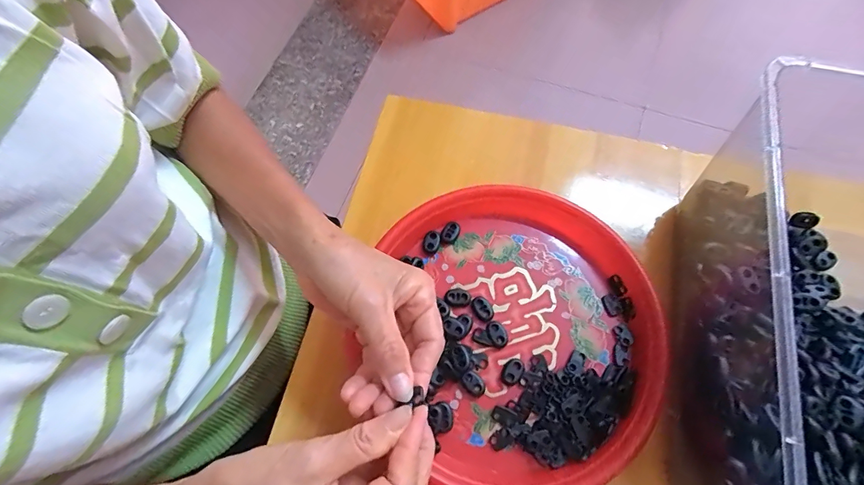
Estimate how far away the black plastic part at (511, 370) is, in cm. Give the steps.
Edge pixels: (512, 358), (512, 385)
True size ≈ 2.1 cm
Apparent size = 385 − 358 = 27 px
Focal length ≈ 410 px
Distance = focal length × true size ÷ apparent size = 410 × 2.1 ÷ 27 = 31.9 cm
